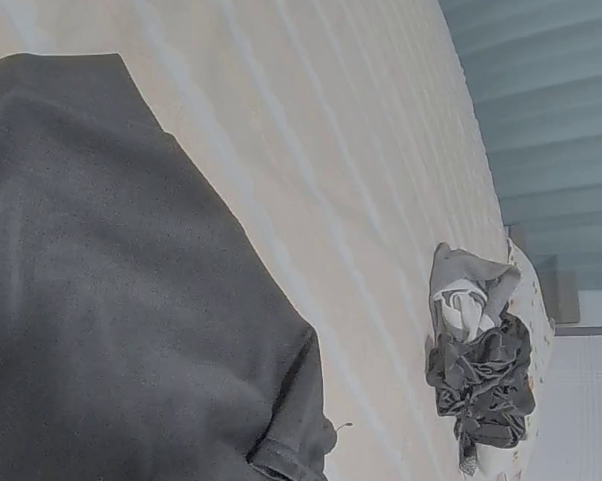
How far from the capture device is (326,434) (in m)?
0.266

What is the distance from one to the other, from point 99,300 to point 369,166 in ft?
1.105

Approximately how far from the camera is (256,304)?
0.222 meters

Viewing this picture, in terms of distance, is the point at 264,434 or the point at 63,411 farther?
the point at 264,434

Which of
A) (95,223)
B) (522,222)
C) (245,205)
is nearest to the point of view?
(95,223)

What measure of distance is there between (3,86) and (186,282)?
0.406 ft

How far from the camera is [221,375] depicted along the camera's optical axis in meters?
0.192

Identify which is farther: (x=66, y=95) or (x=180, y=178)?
(x=180, y=178)

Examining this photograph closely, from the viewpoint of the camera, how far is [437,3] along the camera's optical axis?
3.442 feet

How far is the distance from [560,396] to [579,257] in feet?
2.291

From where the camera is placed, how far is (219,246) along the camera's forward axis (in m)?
0.207

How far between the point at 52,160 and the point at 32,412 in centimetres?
10.4

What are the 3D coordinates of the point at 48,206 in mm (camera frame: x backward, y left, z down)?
(-140, 102, -17)

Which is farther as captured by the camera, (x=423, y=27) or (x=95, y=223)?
(x=423, y=27)

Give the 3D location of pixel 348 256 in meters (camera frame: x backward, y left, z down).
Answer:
(-0.355, -0.044, 0.014)

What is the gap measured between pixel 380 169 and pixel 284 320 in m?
0.270

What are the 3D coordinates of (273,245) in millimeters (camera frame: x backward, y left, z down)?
(-272, 19, 3)

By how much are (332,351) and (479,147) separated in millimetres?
1022

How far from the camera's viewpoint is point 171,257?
183 mm

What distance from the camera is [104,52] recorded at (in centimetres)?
18.7

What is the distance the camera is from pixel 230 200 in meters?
0.246

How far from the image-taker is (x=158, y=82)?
213 mm

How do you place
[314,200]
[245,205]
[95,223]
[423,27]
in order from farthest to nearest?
[423,27]
[314,200]
[245,205]
[95,223]
